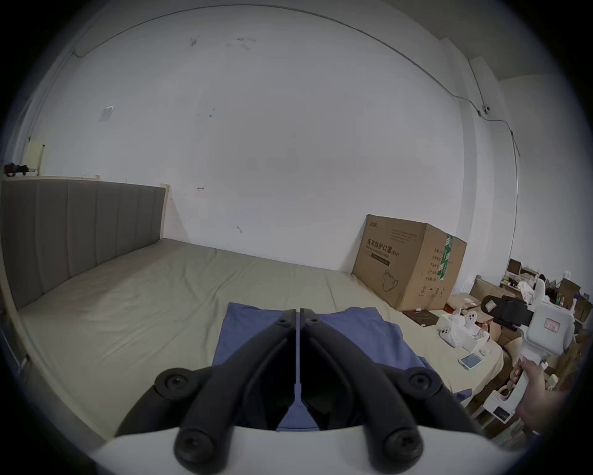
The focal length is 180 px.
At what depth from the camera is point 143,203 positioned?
28.99 inches

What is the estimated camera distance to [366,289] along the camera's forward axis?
3.411 ft

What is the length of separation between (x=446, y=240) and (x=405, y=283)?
1.217 feet

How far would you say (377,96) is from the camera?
3.747 ft

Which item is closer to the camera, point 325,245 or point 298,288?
point 298,288

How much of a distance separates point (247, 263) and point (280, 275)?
22.2cm

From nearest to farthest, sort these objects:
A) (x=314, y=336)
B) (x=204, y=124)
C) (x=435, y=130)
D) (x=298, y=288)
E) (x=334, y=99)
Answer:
1. (x=314, y=336)
2. (x=298, y=288)
3. (x=204, y=124)
4. (x=334, y=99)
5. (x=435, y=130)

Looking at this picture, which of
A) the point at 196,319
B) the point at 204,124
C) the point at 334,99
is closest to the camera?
the point at 196,319

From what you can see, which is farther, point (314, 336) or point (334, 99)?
point (334, 99)

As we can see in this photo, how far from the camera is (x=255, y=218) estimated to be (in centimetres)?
117.8

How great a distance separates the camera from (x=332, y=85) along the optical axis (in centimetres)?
107.1

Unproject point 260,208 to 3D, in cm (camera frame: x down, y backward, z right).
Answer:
(-20.1, -117.1, -24.9)

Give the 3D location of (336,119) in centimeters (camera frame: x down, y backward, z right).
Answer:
(-91.8, -113.8, 30.7)

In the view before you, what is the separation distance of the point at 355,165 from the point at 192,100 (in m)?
1.375

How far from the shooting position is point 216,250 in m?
1.097

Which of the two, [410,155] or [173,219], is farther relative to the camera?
[410,155]

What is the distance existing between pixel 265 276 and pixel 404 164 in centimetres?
147.7

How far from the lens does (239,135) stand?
1.046 metres

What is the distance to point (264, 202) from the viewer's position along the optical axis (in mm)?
1168

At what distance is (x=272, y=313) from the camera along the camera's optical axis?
0.576m

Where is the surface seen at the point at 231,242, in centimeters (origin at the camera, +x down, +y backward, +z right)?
(2.7, -117.5, -45.6)

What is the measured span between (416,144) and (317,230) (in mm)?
1315

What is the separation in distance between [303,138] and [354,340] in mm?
1235
